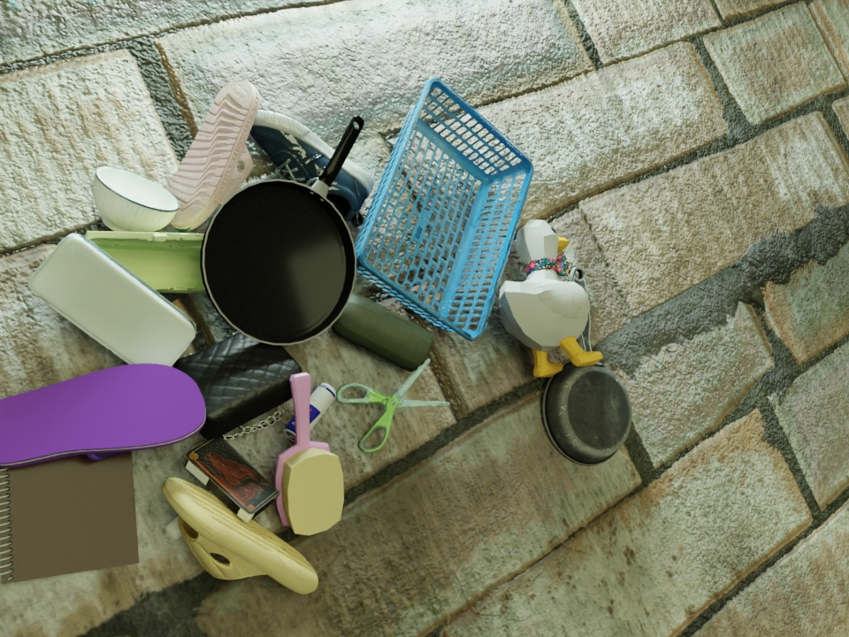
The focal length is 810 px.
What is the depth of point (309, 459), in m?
1.091
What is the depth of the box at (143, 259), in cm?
110.2
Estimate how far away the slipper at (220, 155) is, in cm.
118.1
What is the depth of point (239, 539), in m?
1.010
